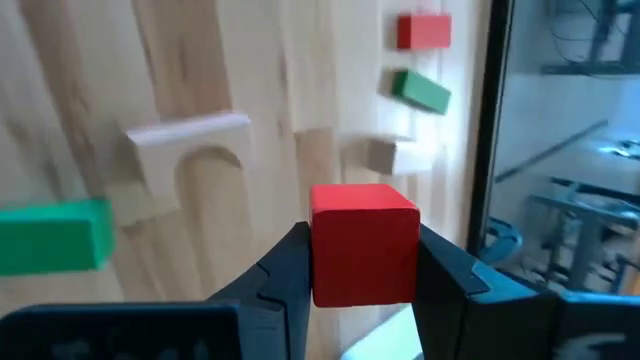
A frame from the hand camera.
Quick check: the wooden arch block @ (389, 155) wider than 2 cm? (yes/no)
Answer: yes
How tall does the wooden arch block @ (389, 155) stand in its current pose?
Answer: 2.9 cm
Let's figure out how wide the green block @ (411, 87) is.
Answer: 2.7 cm
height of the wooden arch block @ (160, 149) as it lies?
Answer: 2.9 cm
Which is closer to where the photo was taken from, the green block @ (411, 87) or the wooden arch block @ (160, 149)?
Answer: the wooden arch block
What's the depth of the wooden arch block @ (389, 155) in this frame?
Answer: 28.2 cm
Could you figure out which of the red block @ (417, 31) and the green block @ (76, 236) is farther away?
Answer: the red block
